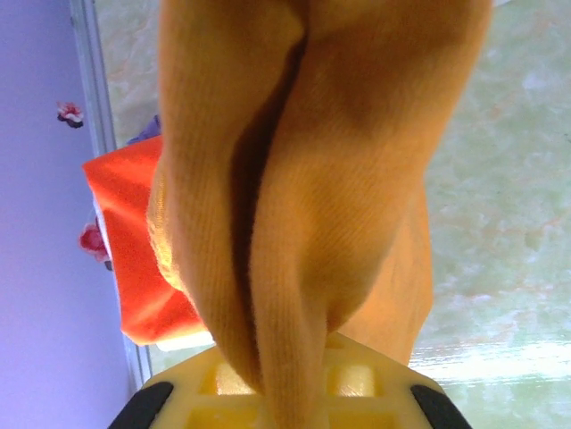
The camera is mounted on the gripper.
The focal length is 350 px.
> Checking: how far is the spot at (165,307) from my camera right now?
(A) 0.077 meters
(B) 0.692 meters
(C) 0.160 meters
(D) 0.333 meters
D
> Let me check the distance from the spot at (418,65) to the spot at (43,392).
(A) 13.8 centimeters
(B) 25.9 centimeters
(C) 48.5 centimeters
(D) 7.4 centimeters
C
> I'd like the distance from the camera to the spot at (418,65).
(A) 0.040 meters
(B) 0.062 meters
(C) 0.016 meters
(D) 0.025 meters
B
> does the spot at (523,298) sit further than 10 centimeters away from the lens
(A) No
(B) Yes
B
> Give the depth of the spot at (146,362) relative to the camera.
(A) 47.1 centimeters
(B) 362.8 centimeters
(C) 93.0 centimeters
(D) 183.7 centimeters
A
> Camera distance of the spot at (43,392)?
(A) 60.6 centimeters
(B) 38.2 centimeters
B
